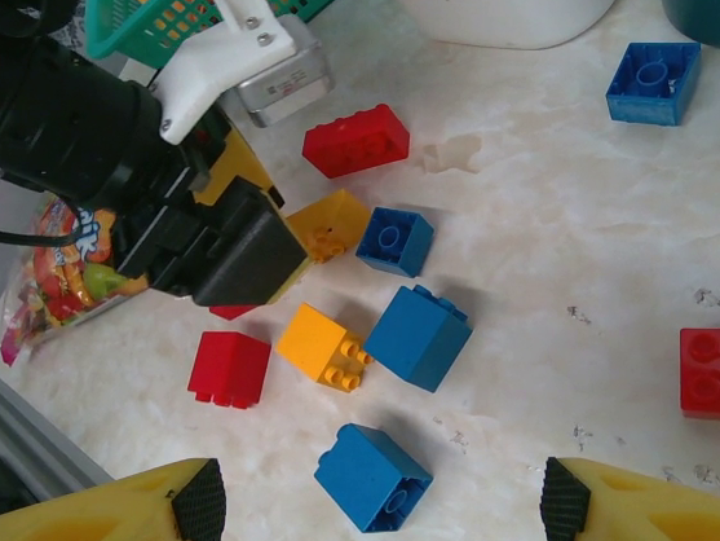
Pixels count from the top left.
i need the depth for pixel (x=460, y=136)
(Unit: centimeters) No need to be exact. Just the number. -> 31
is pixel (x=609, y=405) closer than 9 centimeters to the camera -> No.
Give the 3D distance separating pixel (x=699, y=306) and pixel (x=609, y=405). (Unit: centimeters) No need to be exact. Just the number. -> 6
